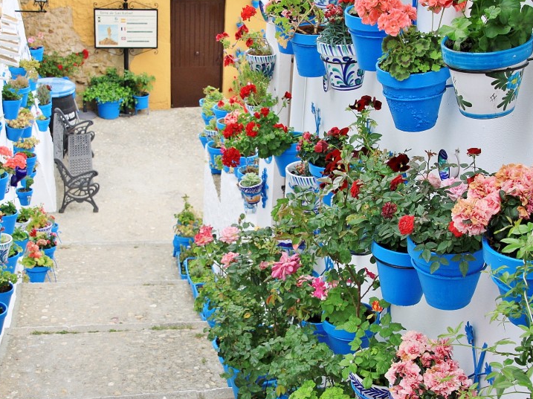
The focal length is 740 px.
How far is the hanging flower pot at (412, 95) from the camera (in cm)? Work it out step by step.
Endpoints: (376, 77), (449, 77)
Real span ≈ 27.4 cm
Span in pixels = 449 − 376 = 73 px
Depth = focal length × real span ÷ span in pixels = 740 × 27.4 ÷ 73 = 277.8 cm
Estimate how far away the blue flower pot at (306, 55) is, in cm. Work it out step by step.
Endpoints: (303, 34), (312, 77)
Real span ≈ 26.2 cm
Span in pixels = √((312 − 303)² + (77 − 34)²) = 44 px
Depth = focal length × real span ÷ span in pixels = 740 × 26.2 ÷ 44 = 440.6 cm
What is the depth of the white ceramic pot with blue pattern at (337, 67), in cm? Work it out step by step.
Endpoints: (340, 44), (340, 91)
Real span ≈ 24.2 cm
Span in pixels = 91 − 44 = 47 px
Depth = focal length × real span ÷ span in pixels = 740 × 24.2 ÷ 47 = 381.0 cm
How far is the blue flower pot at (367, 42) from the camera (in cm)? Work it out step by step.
Endpoints: (352, 5), (372, 71)
Real span ≈ 29.5 cm
Span in pixels = √((372 − 352)² + (71 − 5)²) = 69 px
Depth = focal length × real span ÷ span in pixels = 740 × 29.5 ÷ 69 = 316.4 cm
